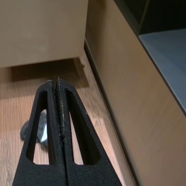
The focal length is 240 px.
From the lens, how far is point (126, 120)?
0.78 m

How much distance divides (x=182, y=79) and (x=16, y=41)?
1.768 feet

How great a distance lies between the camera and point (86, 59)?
1.11 metres

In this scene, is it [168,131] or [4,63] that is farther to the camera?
[4,63]

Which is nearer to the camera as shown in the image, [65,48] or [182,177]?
[182,177]

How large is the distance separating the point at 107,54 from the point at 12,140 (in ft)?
1.44

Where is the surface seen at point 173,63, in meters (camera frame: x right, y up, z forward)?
(0.171, 0.067, 0.591)

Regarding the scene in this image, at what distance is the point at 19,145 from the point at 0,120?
0.405ft

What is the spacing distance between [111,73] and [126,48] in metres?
0.15

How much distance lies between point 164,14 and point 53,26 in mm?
360

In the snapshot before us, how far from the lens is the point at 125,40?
710 millimetres

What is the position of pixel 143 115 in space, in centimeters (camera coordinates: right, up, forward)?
(12.2, -5.7, 66.9)

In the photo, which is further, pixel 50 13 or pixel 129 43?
pixel 50 13

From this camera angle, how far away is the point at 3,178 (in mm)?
713

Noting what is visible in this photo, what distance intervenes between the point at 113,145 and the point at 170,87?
36.6 centimetres

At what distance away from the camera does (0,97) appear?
91.3 cm

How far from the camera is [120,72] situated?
2.538ft

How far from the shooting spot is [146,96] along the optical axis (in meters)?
0.64

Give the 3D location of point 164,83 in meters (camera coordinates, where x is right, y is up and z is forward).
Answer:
(0.144, 0.020, 0.555)

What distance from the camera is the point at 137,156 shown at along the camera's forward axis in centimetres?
74.3

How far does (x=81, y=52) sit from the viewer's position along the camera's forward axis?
948 millimetres

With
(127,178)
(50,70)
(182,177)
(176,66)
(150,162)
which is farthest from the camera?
(50,70)

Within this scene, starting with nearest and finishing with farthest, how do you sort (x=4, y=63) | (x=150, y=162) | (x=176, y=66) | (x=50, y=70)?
(x=176, y=66)
(x=150, y=162)
(x=4, y=63)
(x=50, y=70)
